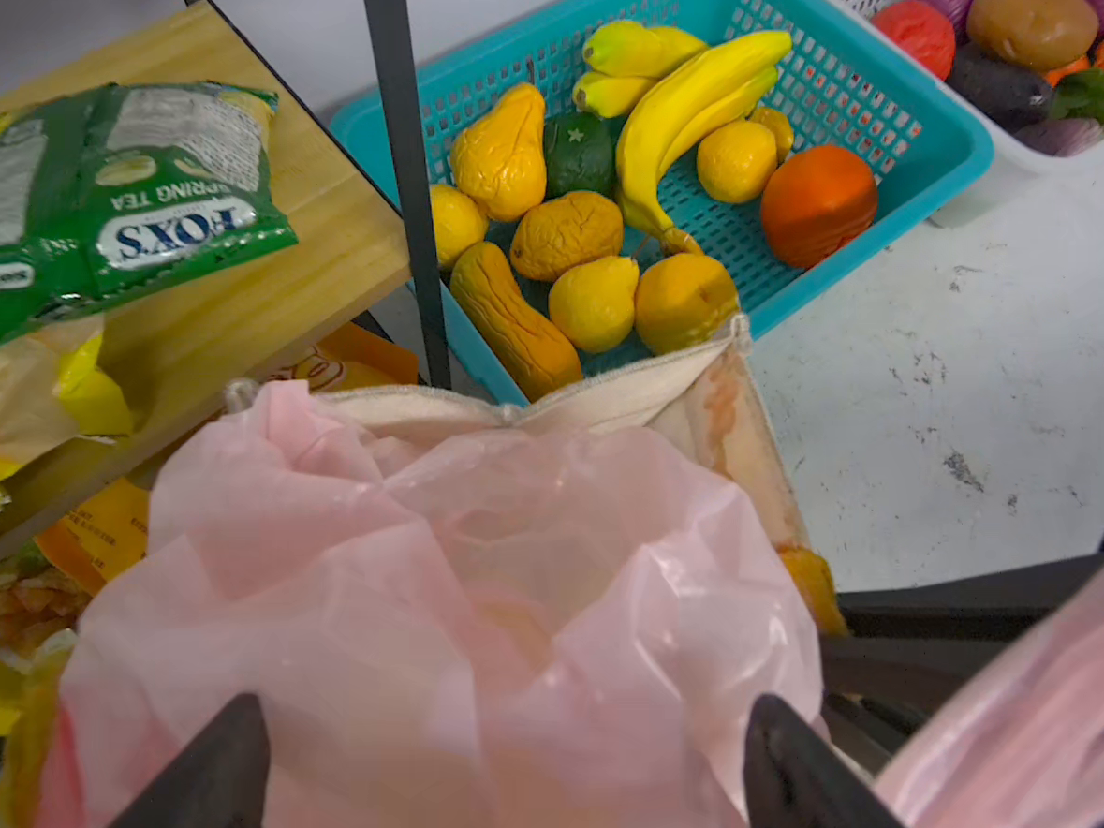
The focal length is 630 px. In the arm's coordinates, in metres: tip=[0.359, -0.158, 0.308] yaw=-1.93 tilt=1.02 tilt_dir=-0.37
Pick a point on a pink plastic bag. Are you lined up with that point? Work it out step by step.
Pink plastic bag: at (1063, 750)
Spot straight below the gripper: (504, 780)
Error right in the picture ≈ 0.097 m
Error up in the picture ≈ -0.002 m
Picture right, in the arm's axes = (cos(yaw), sin(yaw)) = (cos(-1.93), sin(-1.93)) = (-0.352, -0.936)
Picture up, in the arm's axes = (-sin(yaw), cos(yaw)) = (0.936, -0.352)
Move = error right · picture right + error up · picture up = 0.097 · (-0.352, -0.936) + (-0.002) · (0.936, -0.352) = (-0.036, -0.090) m
New position = tip + move = (0.359, -0.158) + (-0.036, -0.090) = (0.323, -0.248) m
Distance to move = √((-0.036)² + (-0.090)²) = 0.097 m
Lined up (within 0.02 m)? 0.097 ≥ 0.02, so no
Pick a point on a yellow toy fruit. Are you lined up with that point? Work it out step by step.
Yellow toy fruit: at (595, 290)
Spot straight below the gripper: (504, 780)
Error right in the picture ≈ 0.059 m
Error up in the picture ≈ 0.245 m
Picture right, in the arm's axes = (cos(yaw), sin(yaw)) = (cos(-1.93), sin(-1.93)) = (-0.352, -0.936)
Picture up, in the arm's axes = (-sin(yaw), cos(yaw)) = (0.936, -0.352)
Move = error right · picture right + error up · picture up = 0.059 · (-0.352, -0.936) + 0.245 · (0.936, -0.352) = (0.209, -0.141) m
New position = tip + move = (0.359, -0.158) + (0.209, -0.141) = (0.568, -0.299) m
Distance to move = √(0.209² + (-0.141)²) = 0.252 m
Lined up (within 0.02 m)? 0.252 ≥ 0.02, so no
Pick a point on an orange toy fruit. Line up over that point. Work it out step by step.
Orange toy fruit: at (819, 204)
Spot straight below the gripper: (504, 780)
Error right in the picture ≈ 0.213 m
Error up in the picture ≈ 0.304 m
Picture right, in the arm's axes = (cos(yaw), sin(yaw)) = (cos(-1.93), sin(-1.93)) = (-0.352, -0.936)
Picture up, in the arm's axes = (-sin(yaw), cos(yaw)) = (0.936, -0.352)
Move = error right · picture right + error up · picture up = 0.213 · (-0.352, -0.936) + 0.304 · (0.936, -0.352) = (0.210, -0.306) m
New position = tip + move = (0.359, -0.158) + (0.210, -0.306) = (0.569, -0.464) m
Distance to move = √(0.210² + (-0.306)²) = 0.371 m
Lined up to begin with (within 0.02 m)? 0.371 ≥ 0.02, so no
